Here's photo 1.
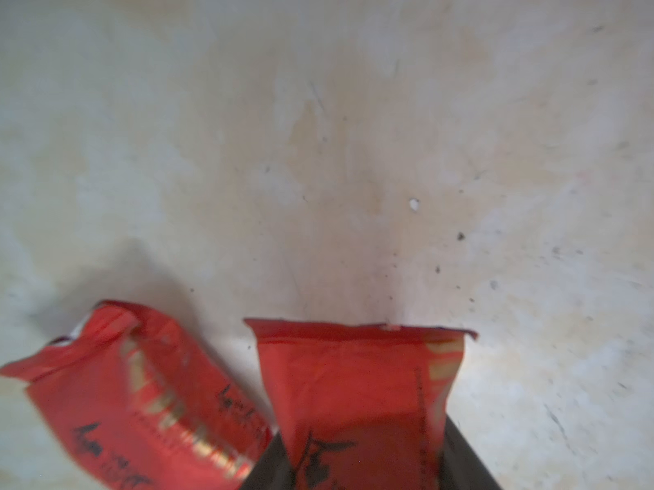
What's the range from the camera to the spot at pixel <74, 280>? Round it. Roughly 4 in
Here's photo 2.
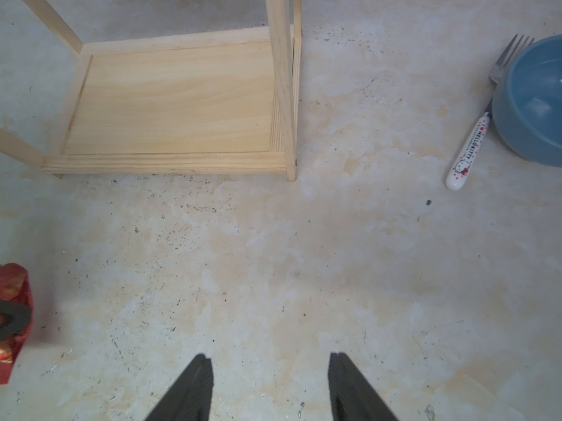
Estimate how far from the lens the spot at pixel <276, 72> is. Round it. Roughly 6 in
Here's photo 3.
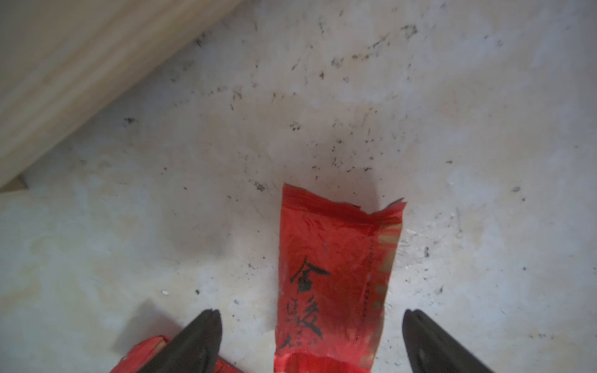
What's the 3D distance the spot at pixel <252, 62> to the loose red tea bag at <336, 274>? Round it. Roughly 4 in
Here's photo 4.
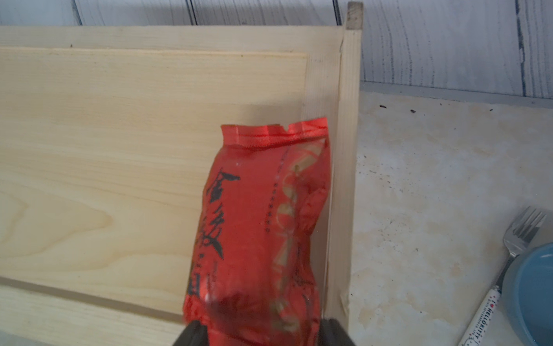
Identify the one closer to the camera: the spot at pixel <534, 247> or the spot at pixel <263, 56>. The spot at pixel <263, 56>
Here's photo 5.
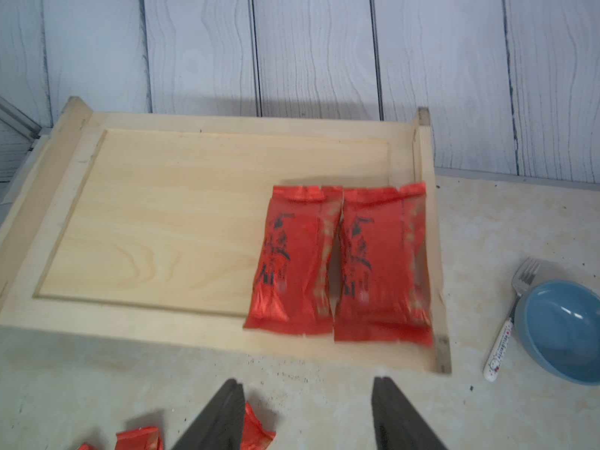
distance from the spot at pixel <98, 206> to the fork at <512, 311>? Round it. Roughly 20 in
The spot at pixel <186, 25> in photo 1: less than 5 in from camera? Yes
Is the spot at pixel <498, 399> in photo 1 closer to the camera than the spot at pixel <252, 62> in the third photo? No
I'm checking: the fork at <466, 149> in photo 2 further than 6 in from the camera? Yes
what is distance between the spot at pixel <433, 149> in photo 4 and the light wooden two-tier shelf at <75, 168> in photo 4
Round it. Roughly 15 in
